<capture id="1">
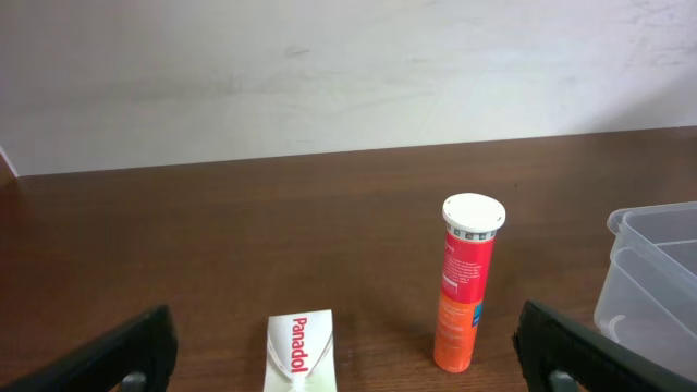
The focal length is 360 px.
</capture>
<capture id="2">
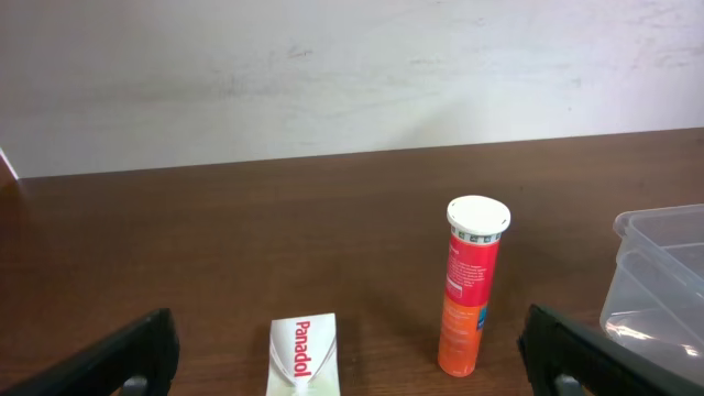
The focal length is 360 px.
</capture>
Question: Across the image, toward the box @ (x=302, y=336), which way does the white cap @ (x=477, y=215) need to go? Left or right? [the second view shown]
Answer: left

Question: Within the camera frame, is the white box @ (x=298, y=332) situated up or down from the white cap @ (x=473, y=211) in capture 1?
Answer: down

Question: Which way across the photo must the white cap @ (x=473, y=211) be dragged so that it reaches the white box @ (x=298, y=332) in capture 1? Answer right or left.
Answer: left

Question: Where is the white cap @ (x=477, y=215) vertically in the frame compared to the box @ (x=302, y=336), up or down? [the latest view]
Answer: up

